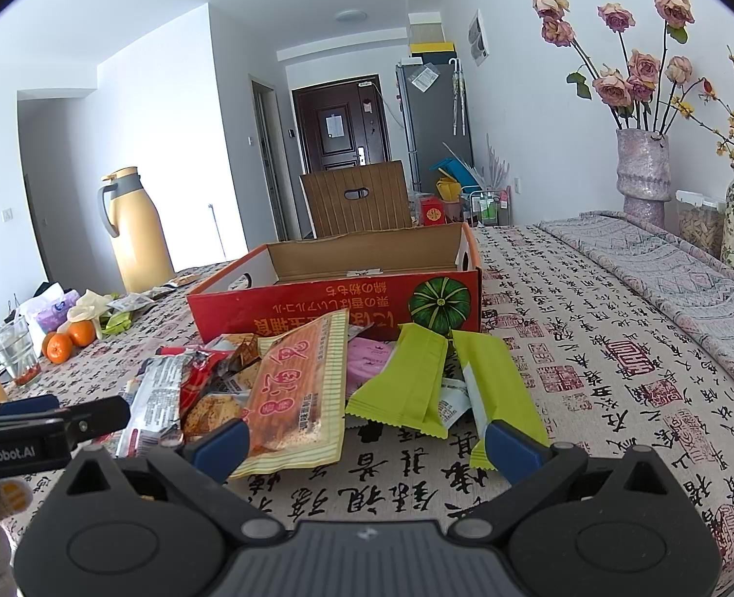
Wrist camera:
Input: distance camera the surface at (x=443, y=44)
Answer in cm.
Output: ~262.3 centimeters
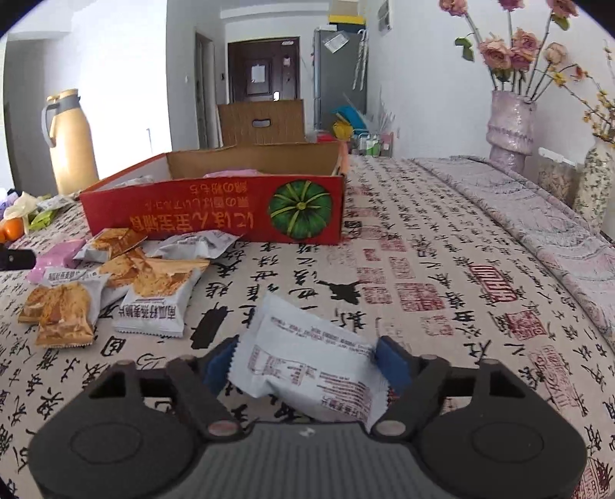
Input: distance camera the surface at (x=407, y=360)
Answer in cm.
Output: ~10.0 centimeters
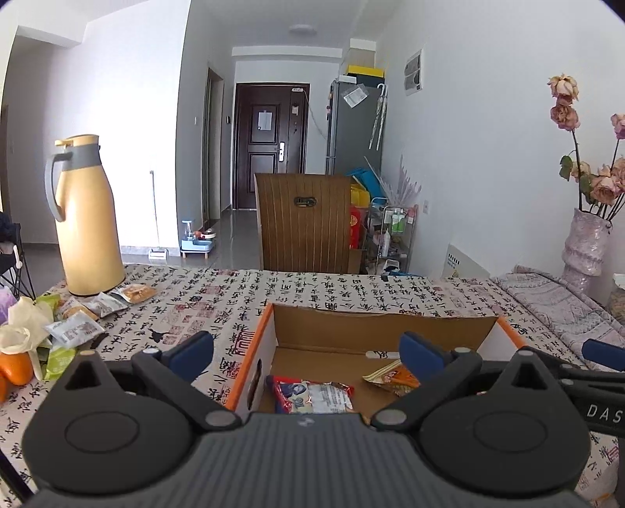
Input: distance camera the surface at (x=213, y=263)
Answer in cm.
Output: ~252.2 centimeters
